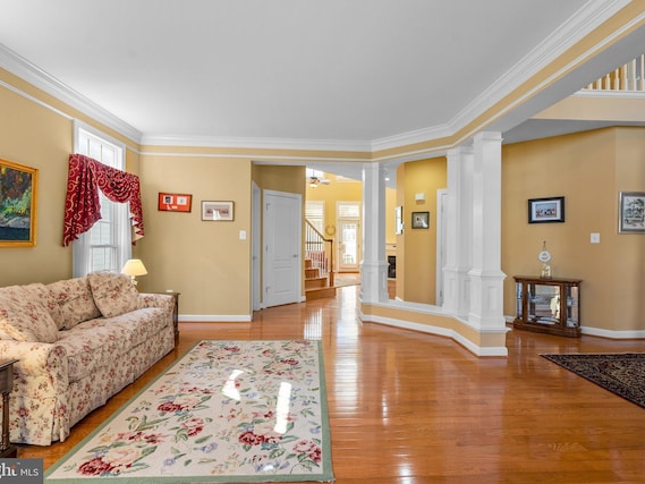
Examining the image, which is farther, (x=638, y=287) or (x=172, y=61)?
(x=638, y=287)

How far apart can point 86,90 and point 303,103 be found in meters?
2.21

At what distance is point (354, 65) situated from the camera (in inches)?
124

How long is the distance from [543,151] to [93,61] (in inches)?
220

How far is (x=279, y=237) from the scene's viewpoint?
7.18 m

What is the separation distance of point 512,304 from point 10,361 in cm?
577

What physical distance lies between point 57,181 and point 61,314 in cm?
136

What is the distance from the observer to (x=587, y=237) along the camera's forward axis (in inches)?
192

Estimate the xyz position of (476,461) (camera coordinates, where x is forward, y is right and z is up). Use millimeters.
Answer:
(2101, 894, -1274)

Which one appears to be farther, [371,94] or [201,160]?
[201,160]

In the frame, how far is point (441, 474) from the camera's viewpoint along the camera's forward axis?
1.99 metres

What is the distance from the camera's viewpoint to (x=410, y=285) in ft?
21.8

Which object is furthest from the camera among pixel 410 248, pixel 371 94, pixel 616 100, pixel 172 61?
pixel 410 248

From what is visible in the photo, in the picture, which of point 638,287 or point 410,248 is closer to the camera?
point 638,287

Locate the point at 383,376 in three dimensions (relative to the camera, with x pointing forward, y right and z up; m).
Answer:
(3.39, 0.57, -1.26)

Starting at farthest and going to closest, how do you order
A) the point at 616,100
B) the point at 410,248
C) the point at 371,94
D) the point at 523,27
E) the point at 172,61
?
the point at 410,248
the point at 616,100
the point at 371,94
the point at 172,61
the point at 523,27

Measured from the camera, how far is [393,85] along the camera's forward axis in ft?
11.7

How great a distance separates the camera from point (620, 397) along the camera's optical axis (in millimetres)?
2938

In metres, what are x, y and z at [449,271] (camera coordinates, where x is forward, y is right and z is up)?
(4.85, 1.70, -0.39)

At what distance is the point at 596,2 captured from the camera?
2270 mm

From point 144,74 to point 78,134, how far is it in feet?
3.94

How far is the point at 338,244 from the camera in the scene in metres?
13.4

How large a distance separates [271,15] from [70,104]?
263cm
